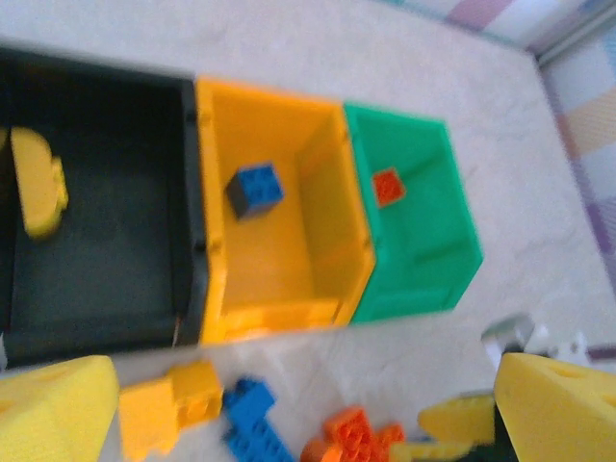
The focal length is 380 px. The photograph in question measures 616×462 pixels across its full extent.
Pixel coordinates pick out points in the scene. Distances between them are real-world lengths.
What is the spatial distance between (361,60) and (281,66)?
0.118 metres

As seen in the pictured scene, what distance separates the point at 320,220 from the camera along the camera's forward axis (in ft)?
1.073

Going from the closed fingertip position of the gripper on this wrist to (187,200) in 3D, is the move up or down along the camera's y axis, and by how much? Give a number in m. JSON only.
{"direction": "up", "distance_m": 0.055}

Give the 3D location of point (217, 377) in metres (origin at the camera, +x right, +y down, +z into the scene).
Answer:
(-0.059, 0.100, 0.259)

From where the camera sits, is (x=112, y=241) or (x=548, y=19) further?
(x=548, y=19)

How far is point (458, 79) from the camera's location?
1.793 feet

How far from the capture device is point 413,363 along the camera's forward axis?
363 mm

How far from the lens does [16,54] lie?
0.695 feet

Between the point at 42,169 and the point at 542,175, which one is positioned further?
the point at 542,175

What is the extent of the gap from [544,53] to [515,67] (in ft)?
0.417

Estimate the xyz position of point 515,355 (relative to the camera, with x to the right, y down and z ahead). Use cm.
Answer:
(4.9, 2.8, 8.6)

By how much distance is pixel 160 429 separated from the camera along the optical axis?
22.9cm

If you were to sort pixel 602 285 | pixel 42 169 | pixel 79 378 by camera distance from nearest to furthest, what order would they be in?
pixel 79 378 < pixel 42 169 < pixel 602 285

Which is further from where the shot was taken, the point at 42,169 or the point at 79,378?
the point at 42,169

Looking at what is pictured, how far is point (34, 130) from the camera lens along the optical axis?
0.271 meters

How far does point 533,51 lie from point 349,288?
2.272 feet

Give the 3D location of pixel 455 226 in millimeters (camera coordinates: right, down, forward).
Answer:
(142, -5, 350)

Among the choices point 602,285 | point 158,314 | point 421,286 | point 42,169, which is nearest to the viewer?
point 42,169

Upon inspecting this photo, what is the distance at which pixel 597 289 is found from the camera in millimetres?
543

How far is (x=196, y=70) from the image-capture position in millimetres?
353

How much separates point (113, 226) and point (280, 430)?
0.200 meters

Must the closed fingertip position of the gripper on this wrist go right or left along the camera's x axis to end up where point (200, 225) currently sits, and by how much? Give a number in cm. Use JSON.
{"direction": "left", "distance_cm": 6.2}

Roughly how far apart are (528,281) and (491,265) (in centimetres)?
6.8

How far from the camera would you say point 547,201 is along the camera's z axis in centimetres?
55.4

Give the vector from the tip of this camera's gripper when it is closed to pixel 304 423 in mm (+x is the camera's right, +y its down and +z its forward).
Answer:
(1, 118, 207)

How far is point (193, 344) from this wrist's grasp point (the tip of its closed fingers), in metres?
0.177

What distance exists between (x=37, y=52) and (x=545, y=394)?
28.3 cm
